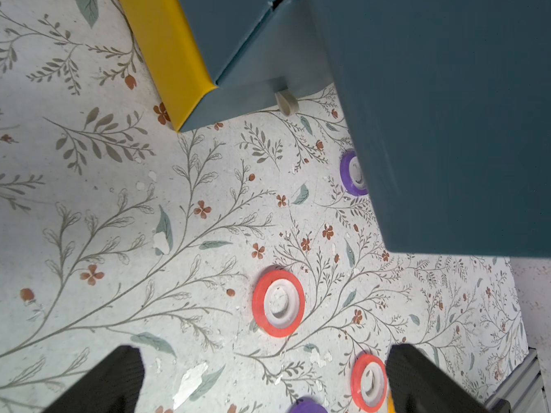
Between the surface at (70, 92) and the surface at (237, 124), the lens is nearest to the surface at (70, 92).
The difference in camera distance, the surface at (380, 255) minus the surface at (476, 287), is -0.152 meters.
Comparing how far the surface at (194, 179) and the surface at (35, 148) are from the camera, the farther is the surface at (194, 179).
